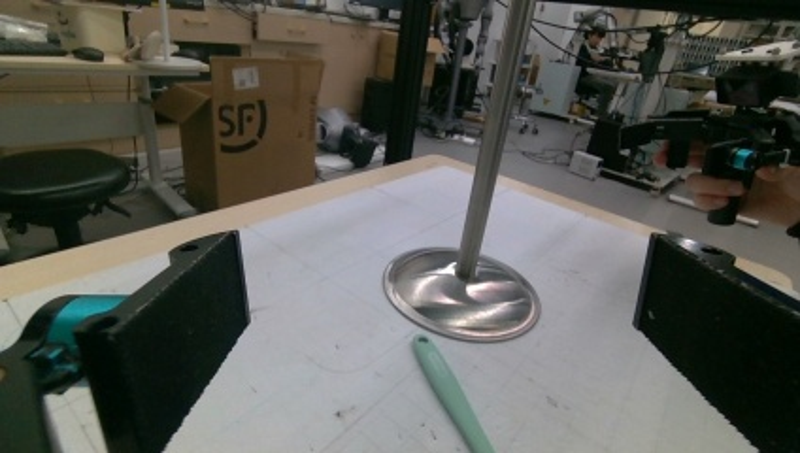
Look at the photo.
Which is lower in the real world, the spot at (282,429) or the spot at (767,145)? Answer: The spot at (282,429) is lower.
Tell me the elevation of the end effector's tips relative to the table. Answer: I'd estimate 163 mm.
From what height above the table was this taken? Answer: The camera is at 219 mm.
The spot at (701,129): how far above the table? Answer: Its height is 169 mm.
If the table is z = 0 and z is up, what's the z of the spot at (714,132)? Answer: It's 169 mm up.
